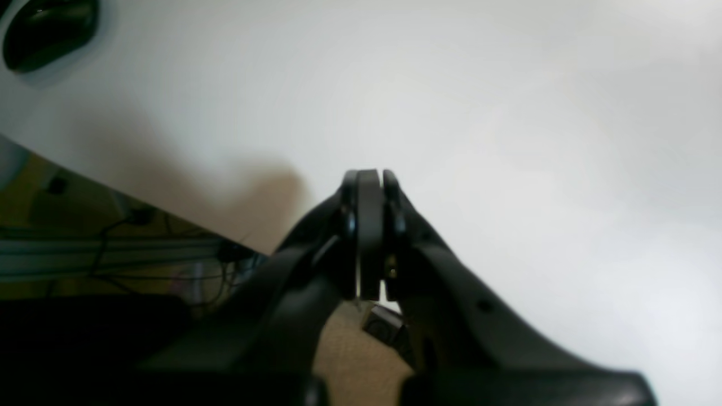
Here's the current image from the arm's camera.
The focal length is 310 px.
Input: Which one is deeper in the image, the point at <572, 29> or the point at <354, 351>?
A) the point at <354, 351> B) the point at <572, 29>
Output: A) the point at <354, 351>
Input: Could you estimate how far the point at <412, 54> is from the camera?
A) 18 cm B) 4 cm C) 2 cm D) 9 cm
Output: A) 18 cm
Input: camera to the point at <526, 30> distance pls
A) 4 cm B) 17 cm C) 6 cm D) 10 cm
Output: B) 17 cm
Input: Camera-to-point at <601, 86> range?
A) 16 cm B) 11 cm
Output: A) 16 cm
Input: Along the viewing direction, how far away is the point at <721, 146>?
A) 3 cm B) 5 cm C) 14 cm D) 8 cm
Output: C) 14 cm
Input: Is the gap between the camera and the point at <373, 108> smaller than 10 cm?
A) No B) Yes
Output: A) No
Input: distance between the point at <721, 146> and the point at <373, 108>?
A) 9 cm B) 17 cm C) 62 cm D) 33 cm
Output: B) 17 cm
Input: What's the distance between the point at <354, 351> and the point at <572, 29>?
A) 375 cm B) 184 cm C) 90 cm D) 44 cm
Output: C) 90 cm
